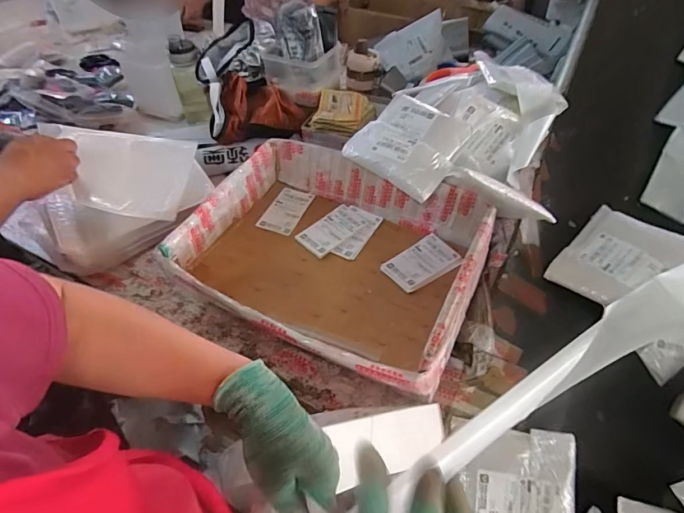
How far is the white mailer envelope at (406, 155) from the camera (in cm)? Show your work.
Endpoints: (364, 126), (446, 176)
Actual size ≈ 18.0 cm
Apparent size = sqrt((446 - 364)^2 + (176 - 126)^2) = 96 px
Focal length ≈ 410 px
Depth = focal length * actual size / apparent size = 410 * 18.0 / 96 = 76.9 cm
